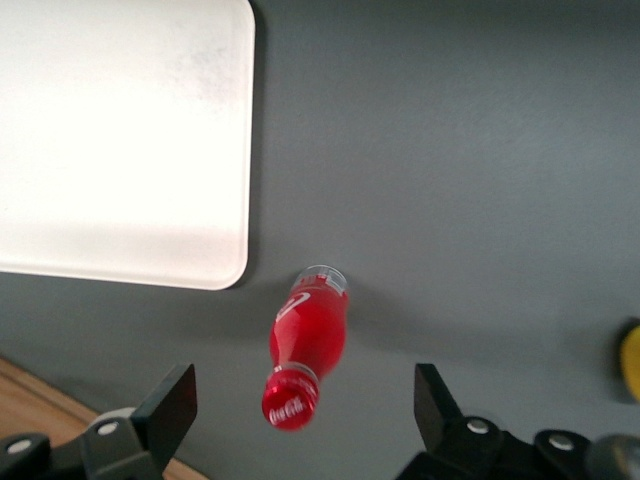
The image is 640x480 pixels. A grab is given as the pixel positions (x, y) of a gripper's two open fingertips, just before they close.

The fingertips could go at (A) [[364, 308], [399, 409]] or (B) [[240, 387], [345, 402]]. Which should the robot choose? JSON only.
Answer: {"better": "B", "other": "misses"}

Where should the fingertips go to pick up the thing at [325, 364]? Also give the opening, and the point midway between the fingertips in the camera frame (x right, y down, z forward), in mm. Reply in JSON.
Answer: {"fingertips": [[256, 323], [292, 435]], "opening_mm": 72, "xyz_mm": [-28, 79, 217]}

